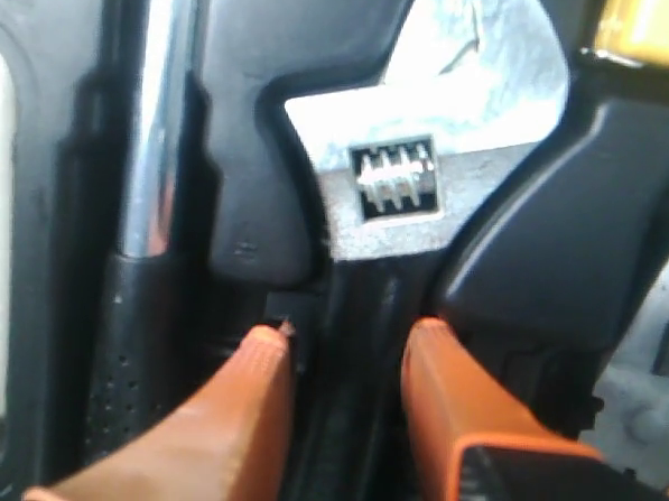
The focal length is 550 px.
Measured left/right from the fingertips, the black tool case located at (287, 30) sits 0.012 m to the left.
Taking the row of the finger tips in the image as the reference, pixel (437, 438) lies below it.
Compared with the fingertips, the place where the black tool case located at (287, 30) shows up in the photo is higher.
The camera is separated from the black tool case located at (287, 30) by 0.096 m.
